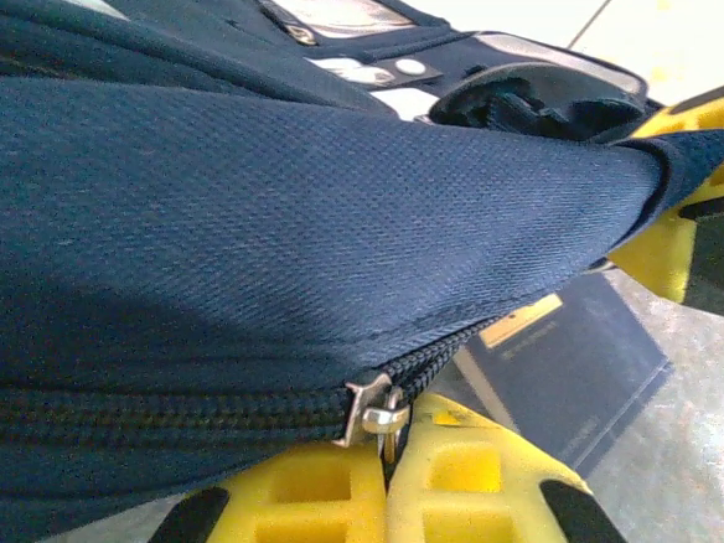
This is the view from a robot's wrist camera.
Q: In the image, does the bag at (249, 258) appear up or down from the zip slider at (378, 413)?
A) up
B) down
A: A
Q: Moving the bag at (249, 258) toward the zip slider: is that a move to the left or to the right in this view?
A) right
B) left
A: A
